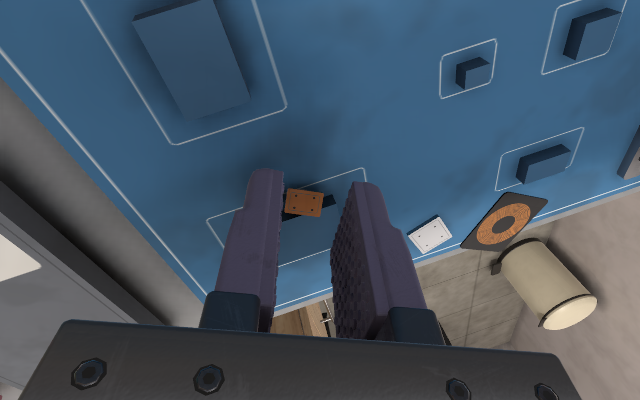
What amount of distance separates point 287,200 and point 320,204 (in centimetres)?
1.5

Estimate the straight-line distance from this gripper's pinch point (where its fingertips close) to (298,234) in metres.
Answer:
0.039

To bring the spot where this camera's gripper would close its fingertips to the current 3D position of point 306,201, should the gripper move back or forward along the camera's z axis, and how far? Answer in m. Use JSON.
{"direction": "forward", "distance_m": 0.026}

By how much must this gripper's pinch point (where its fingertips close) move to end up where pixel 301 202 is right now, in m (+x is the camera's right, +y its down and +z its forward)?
(-0.004, -0.005, 0.026)

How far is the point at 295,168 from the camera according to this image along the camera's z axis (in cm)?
15.1

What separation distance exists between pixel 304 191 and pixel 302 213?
10 millimetres

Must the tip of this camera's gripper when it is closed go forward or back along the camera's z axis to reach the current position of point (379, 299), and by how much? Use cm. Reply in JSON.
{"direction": "back", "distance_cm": 4.7}

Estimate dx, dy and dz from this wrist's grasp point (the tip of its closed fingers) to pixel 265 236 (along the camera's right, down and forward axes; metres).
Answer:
(-0.010, 0.004, -0.039)

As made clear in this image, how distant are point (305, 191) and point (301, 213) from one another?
10 millimetres

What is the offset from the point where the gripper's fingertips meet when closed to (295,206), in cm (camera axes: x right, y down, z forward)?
(-0.7, -0.3, 2.6)

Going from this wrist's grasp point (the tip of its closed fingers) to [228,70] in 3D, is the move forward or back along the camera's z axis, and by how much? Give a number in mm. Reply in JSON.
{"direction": "back", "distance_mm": 20}

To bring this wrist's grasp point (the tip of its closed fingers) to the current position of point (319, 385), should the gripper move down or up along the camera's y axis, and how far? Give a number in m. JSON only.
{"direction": "down", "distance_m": 0.025}

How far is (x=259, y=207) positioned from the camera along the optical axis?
0.328 feet

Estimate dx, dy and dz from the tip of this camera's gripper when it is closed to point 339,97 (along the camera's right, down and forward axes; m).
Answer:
(0.011, -0.045, 0.003)

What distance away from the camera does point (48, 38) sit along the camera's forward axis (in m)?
0.100

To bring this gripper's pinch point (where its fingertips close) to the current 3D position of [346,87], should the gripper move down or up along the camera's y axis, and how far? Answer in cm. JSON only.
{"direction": "up", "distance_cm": 4.8}

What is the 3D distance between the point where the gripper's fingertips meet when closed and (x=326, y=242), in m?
0.049

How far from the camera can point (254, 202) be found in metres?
0.102

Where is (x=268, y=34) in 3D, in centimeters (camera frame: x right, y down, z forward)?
(-1.7, -5.3, 11.4)

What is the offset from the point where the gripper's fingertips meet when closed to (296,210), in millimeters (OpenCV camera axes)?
(-6, -1, 27)
